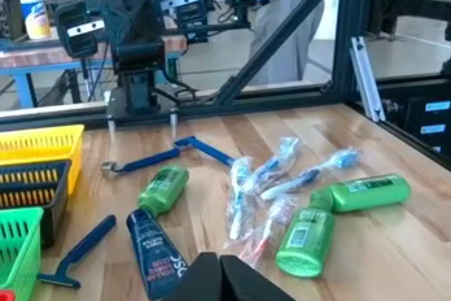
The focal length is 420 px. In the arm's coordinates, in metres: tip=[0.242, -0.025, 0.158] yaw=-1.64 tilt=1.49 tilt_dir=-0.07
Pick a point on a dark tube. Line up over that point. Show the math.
Dark tube: pixel (152, 248)
Going straight down, the gripper lands: below the image
Gap right in the image: about -0.044 m
Gap up in the image: about 0.240 m
Image right, in the arm's axes = (cos(yaw), sin(yaw)) = (cos(-1.64), sin(-1.64)) = (-0.069, -0.998)
Image up, in the arm's axes = (-sin(yaw), cos(yaw)) = (0.998, -0.069)
Move = gap right * image right + gap up * image up = -0.044 * (-0.069, -0.998) + 0.240 * (0.998, -0.069) = (0.243, 0.027) m
Target = tip + move = (0.242, -0.025) + (0.243, 0.027) = (0.485, 0.002) m
Length of the move = sqrt(0.243^2 + 0.027^2) = 0.244 m
Lined up before moving (within 0.02 m)? 0.244 >= 0.02, so no
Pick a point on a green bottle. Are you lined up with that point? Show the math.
Green bottle: pixel (305, 238)
Going straight down, the gripper lands: below the image
Gap right in the image: about 0.089 m
Gap up in the image: about 0.225 m
Image right, in the arm's axes = (cos(yaw), sin(yaw)) = (cos(-1.64), sin(-1.64)) = (-0.069, -0.998)
Image up, in the arm's axes = (-sin(yaw), cos(yaw)) = (0.998, -0.069)
Move = gap right * image right + gap up * image up = 0.089 * (-0.069, -0.998) + 0.225 * (0.998, -0.069) = (0.218, -0.104) m
Target = tip + move = (0.242, -0.025) + (0.218, -0.104) = (0.460, -0.129) m
Length of the move = sqrt(0.218^2 + (-0.104)^2) = 0.242 m
Lined up (within 0.02 m)? 0.242 >= 0.02, so no
